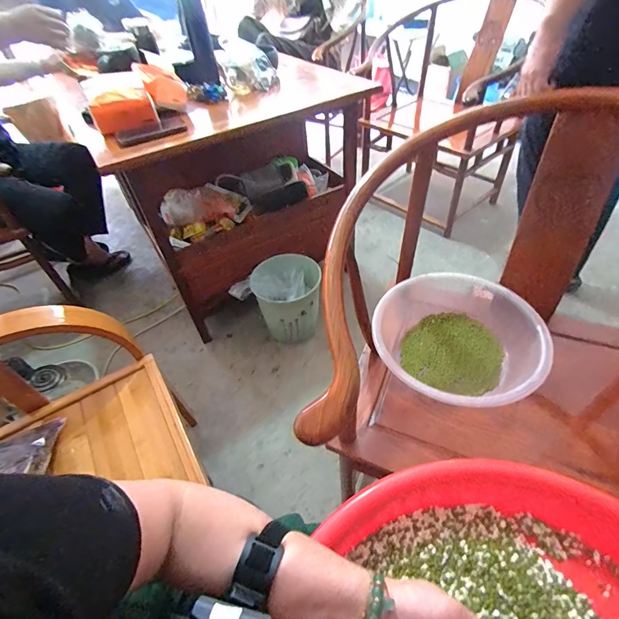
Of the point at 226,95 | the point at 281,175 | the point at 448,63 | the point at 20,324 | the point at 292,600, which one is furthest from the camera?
the point at 448,63

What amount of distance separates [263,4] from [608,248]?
77.29 inches

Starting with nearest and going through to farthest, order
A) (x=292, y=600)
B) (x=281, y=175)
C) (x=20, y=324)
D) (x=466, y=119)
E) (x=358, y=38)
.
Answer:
(x=292, y=600) → (x=466, y=119) → (x=20, y=324) → (x=281, y=175) → (x=358, y=38)

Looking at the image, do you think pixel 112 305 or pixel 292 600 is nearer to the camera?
pixel 292 600

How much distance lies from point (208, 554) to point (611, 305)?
58.92 inches

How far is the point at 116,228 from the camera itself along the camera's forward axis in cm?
195.7

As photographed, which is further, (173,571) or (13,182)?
(13,182)

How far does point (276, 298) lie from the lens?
1.124 m

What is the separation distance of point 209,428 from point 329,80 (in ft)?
4.092

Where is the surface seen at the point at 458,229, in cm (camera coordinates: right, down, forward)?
(69.5, -37.2, 166.2)

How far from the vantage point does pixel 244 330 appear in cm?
129.3

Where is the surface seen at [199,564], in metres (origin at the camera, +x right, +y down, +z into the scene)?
(-0.100, 0.232, 0.325)

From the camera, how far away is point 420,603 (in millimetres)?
311

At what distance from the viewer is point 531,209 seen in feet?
2.239

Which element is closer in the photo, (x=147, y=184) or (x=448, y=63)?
(x=147, y=184)

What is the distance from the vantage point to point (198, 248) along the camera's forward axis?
1.113 meters

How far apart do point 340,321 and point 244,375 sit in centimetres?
78.7

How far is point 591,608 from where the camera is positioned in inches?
14.86

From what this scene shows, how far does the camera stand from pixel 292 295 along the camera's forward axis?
1152mm

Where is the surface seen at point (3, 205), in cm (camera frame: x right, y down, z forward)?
(-108.0, -36.8, 126.1)

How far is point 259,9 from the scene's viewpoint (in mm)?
1815

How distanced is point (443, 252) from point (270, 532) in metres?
1.399

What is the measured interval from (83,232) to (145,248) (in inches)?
10.58
